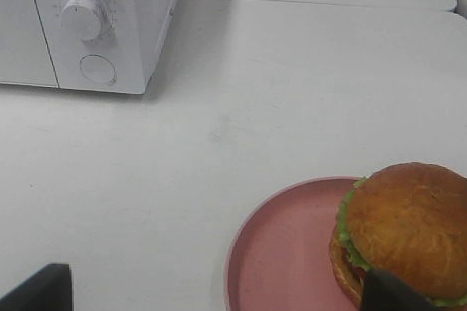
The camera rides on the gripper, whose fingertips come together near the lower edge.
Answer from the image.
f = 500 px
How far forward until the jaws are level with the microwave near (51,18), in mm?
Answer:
Something like 396 millimetres.
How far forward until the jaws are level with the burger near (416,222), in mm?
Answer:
Something like 173 millimetres.
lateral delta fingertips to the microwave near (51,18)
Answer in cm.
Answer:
15.2 centimetres left, roughly.
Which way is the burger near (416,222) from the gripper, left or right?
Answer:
Right, that's it.
